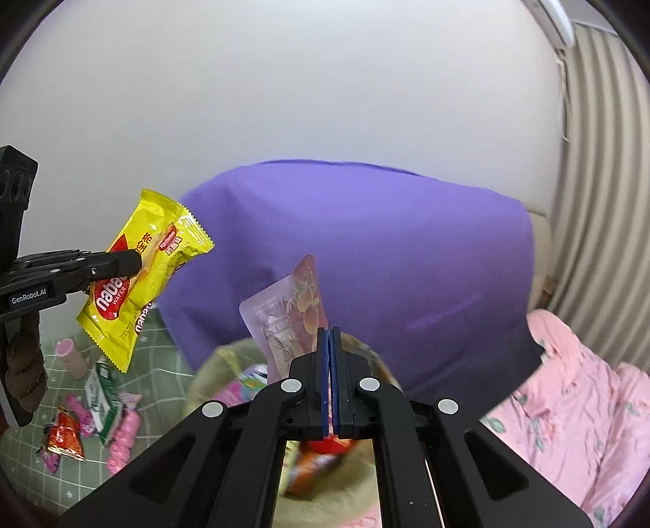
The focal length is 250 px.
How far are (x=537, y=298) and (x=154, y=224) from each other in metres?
1.277

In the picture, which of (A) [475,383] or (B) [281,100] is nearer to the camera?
(B) [281,100]

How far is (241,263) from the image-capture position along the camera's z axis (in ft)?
1.045

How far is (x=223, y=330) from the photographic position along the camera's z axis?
338mm

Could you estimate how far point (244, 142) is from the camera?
1.087 ft

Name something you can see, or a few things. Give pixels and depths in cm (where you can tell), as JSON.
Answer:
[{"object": "pink pouch", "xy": [290, 312]}, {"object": "trash bag", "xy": [227, 358], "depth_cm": 24.8}]

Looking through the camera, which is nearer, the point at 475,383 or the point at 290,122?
the point at 290,122

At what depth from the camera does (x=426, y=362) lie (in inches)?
19.17

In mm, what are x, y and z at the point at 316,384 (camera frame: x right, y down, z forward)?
(-5, 38, 77)

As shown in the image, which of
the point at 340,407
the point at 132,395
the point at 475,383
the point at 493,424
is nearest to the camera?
the point at 340,407

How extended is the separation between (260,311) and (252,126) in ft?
1.028

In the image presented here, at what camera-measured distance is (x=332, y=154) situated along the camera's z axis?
1.291 feet

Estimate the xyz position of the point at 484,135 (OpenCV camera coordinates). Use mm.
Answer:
(412, -361, 502)

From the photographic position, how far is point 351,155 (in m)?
0.407

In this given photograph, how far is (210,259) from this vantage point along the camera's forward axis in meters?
0.320

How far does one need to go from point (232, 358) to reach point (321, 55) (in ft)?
1.541

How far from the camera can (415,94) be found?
39.7 cm

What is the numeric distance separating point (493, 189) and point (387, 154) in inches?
15.69
